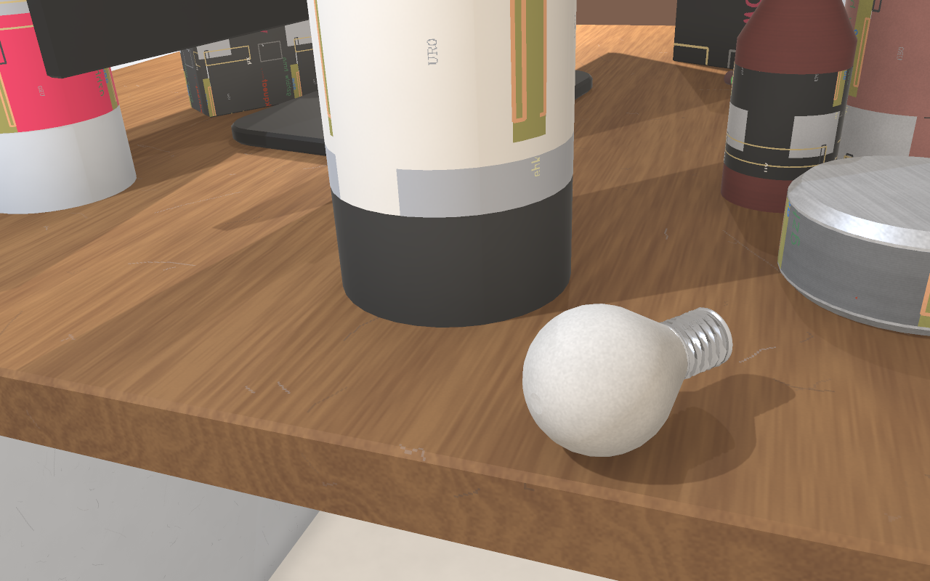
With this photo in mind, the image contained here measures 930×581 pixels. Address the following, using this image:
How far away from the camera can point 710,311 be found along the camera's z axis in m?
0.216

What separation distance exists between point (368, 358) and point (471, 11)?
11.0cm

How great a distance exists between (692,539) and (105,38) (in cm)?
27.9

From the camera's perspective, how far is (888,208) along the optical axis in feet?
0.837

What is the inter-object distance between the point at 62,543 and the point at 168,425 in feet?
1.944

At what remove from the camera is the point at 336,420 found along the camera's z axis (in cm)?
22.5

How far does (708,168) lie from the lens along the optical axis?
0.406 m

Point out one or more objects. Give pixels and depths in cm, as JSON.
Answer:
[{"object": "bulb", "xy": [615, 373], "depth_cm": 18.4}]

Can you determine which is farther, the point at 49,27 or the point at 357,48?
the point at 49,27

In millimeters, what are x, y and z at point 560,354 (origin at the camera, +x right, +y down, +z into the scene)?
(23, 15, 189)

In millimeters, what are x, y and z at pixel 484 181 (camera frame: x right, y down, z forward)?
(6, -34, 248)

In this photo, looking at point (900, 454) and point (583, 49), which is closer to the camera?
point (900, 454)

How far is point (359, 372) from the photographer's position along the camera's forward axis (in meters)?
0.246

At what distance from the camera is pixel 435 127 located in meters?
0.238

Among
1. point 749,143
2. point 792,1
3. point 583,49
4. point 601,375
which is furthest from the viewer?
point 583,49

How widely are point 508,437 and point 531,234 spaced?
7.7cm

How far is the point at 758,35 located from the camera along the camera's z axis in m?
0.327

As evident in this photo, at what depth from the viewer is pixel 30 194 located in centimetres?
38.4
